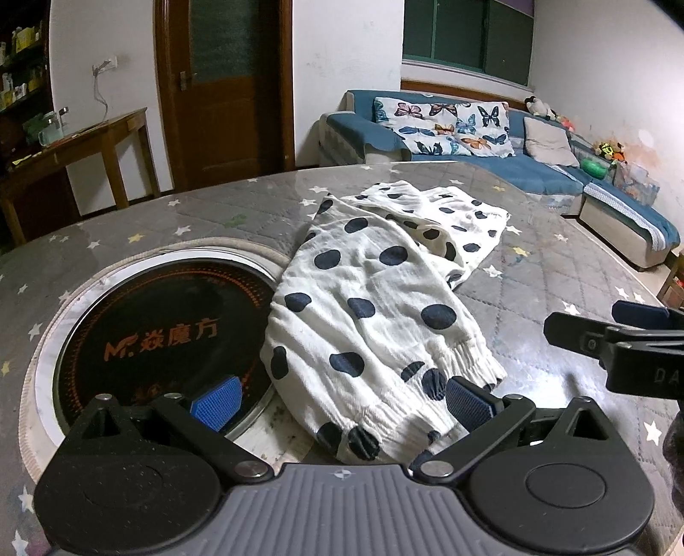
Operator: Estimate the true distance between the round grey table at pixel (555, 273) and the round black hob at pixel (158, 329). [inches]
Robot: It comes to 16.7 in.
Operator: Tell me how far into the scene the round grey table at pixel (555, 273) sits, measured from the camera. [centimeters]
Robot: It's roughly 31.4 cm from the lens.
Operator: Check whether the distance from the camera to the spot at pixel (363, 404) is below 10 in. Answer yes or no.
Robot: Yes
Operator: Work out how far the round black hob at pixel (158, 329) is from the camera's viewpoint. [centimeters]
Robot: That's 24.6 cm.
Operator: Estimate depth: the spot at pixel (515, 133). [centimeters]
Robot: Around 210.3 cm.
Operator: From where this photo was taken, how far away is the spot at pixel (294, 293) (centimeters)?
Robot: Depth: 23.3 cm.
